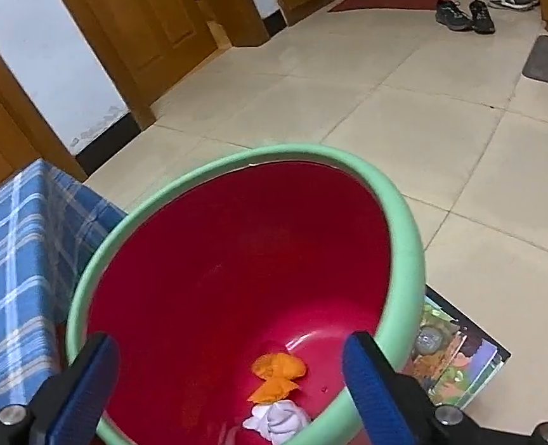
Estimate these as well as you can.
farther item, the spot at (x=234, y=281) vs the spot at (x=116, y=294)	The spot at (x=234, y=281).
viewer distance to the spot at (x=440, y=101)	1197 mm.
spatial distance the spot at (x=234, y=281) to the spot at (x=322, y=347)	136 mm.
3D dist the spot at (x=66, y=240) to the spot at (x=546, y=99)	1401 mm.
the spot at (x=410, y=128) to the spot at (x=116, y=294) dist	1081 mm.
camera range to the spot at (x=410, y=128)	1149 mm.
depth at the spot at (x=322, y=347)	434 mm.
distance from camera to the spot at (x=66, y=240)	416 mm.
